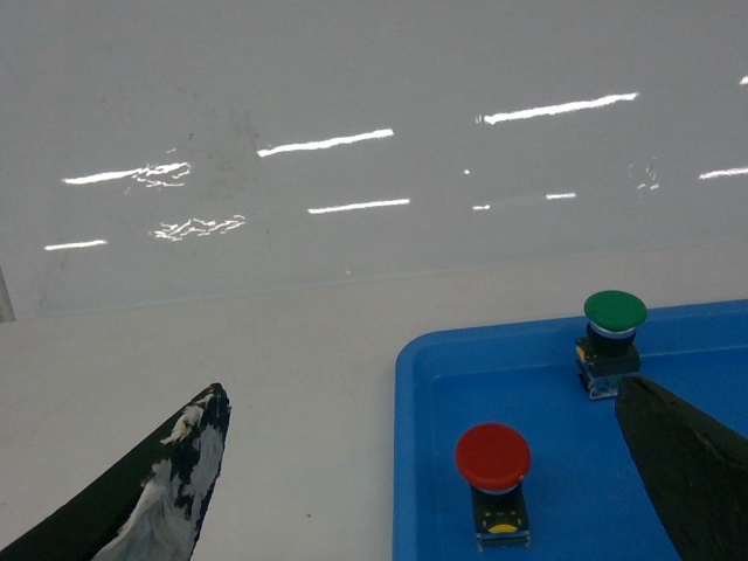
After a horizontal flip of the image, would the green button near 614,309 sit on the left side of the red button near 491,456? yes
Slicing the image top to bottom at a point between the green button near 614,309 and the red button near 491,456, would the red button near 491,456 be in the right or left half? left
